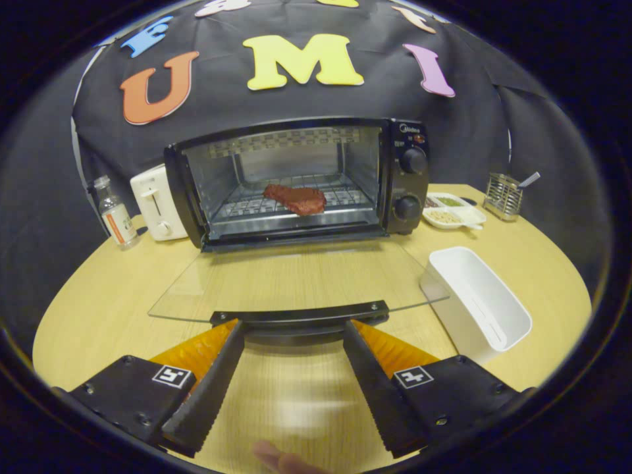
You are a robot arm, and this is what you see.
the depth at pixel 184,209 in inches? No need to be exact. The camera is 10 inches from pixel 184,209.
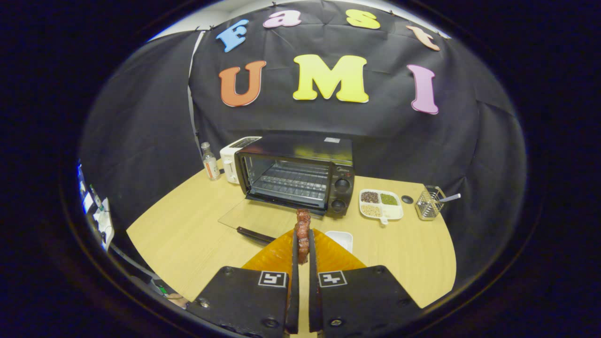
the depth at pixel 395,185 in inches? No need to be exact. The camera is 23 inches from pixel 395,185.
